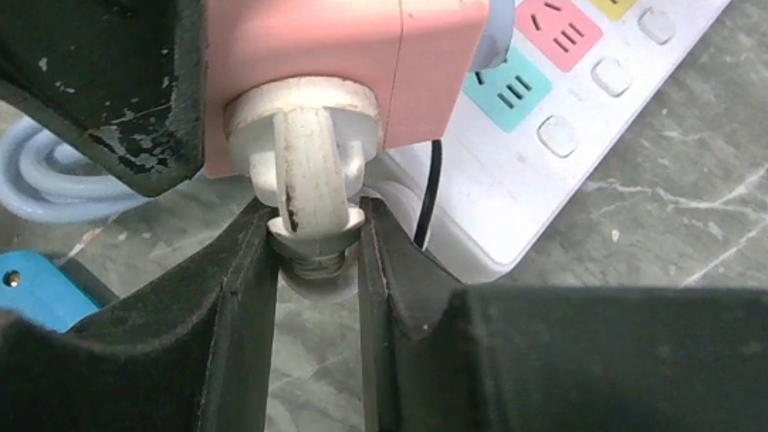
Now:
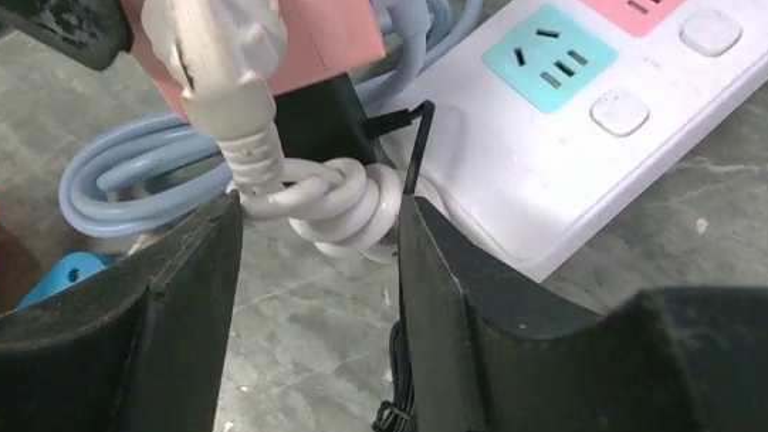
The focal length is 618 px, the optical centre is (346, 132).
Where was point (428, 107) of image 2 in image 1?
moved
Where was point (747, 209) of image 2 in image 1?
[645, 222]
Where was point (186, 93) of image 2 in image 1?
moved
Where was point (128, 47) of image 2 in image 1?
moved
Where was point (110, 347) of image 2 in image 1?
on the gripper
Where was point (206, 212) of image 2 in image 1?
on the gripper
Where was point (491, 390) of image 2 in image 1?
on the gripper
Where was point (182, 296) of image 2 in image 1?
on the gripper
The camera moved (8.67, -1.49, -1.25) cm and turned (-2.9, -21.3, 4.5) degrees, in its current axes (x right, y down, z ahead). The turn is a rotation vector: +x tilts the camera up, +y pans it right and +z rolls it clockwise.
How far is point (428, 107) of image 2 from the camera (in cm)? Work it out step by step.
In image 1: it moved, so can't triangulate
Depth by eye ≈ 21.2 cm
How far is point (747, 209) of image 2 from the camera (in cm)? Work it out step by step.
In image 1: (645, 222)
Lens distortion: small
With the camera's turn undone = (645, 222) rotated by (2.9, 21.3, -4.5) degrees = (1016, 172)
Shift in x = 1016 − 747 = 269 px
Pixels from centre = 1016 − 346 = 670 px
Depth = (focal length × move right − pixels from centre × move ahead) / shift = (618 × 8.67 − 670 × (-1.25)) / 269 = (5358.06 − (-837.5)) / 269 = 6195.56 / 269 = 23.0 cm
